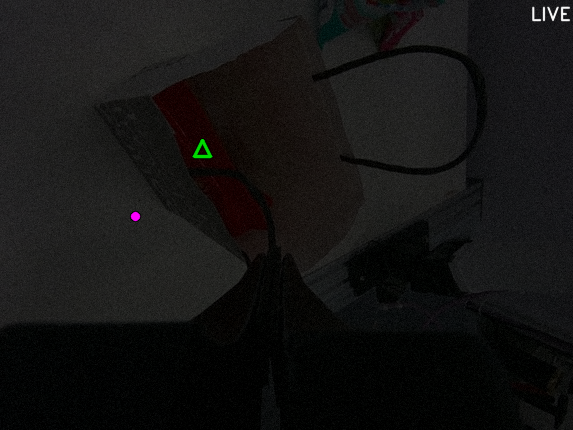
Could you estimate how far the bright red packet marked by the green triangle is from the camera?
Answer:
247 millimetres
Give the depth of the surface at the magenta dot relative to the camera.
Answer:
373 millimetres
